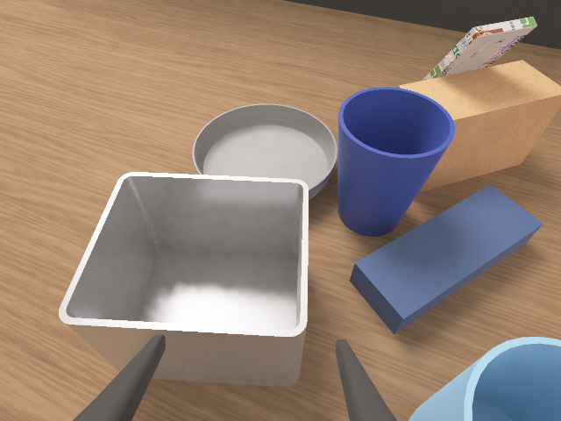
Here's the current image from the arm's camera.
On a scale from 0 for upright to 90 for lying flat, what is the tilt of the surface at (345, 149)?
7 deg
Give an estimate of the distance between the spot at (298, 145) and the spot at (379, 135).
95 mm
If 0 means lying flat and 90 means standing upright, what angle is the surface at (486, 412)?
0 deg
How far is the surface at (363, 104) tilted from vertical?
7 deg
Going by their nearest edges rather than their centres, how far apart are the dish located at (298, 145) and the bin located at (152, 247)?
30 mm
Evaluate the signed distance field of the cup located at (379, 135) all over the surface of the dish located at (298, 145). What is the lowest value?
10 mm
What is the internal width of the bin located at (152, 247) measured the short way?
94 mm
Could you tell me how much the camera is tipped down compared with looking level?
51 deg
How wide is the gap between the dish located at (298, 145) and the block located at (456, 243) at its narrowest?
73 mm
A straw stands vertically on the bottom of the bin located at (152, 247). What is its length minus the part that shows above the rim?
82 mm
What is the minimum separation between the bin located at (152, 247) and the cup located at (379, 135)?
41 mm
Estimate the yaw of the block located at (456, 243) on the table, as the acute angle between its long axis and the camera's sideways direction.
32 deg
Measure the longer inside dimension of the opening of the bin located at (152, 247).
113 mm
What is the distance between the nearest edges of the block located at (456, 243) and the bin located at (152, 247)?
37 mm
